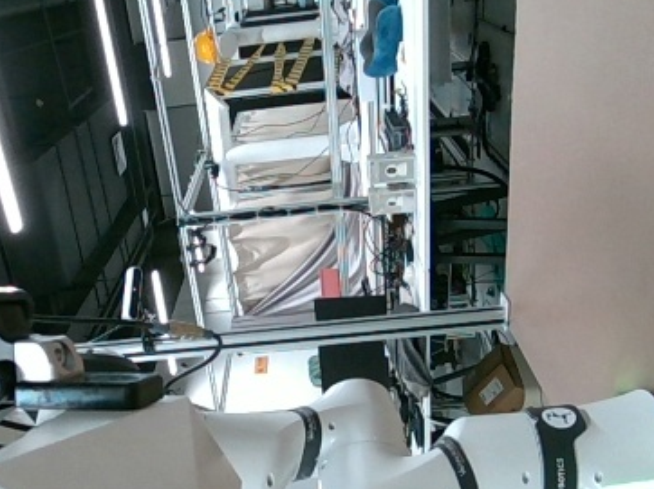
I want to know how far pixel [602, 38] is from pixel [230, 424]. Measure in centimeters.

About 68.1cm.

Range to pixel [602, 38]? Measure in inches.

About 37.7in.

